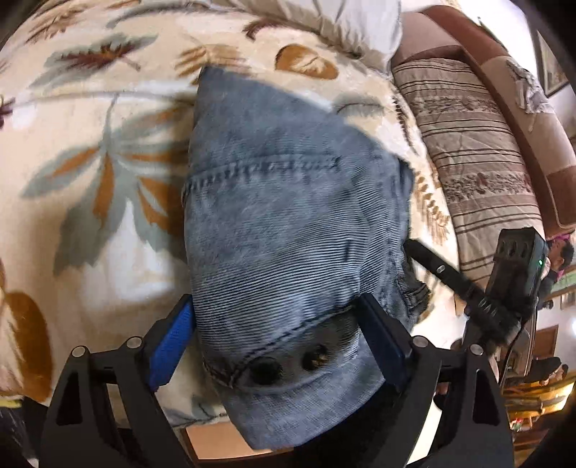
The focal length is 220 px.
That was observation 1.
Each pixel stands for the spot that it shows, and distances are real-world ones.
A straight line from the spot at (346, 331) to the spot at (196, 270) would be 3.1in long.
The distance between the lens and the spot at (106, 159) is 4.5in.
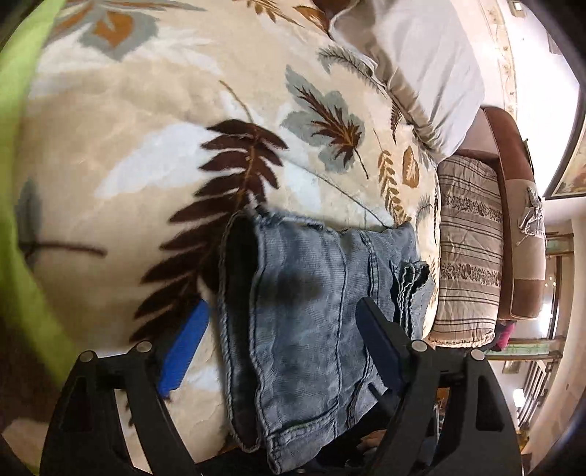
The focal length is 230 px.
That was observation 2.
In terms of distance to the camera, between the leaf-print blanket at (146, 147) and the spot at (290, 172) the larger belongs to the spot at (290, 172).
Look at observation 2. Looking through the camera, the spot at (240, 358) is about 4.4in away.
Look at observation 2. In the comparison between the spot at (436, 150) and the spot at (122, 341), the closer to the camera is the spot at (122, 341).
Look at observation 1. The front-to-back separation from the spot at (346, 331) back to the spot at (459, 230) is 10.2in.
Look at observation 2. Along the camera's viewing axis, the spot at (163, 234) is 3.9in out.
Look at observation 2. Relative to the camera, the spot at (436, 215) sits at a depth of 24.7in.
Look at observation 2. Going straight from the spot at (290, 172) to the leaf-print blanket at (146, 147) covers 4.1in.
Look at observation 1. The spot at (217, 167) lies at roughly 4.2in from the camera.
